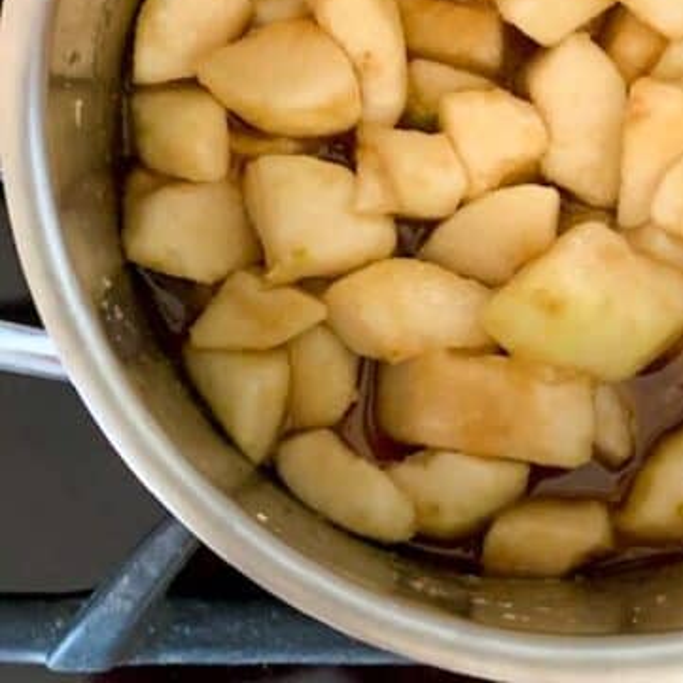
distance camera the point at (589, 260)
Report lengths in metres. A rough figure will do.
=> 0.52 m
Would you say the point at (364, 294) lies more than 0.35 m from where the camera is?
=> yes
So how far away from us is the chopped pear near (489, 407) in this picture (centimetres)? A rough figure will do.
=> 52 cm
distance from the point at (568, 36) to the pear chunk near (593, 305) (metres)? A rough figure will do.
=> 0.05 m
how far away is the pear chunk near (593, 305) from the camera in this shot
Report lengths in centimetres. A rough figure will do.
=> 51 cm
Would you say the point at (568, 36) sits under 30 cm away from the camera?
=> no
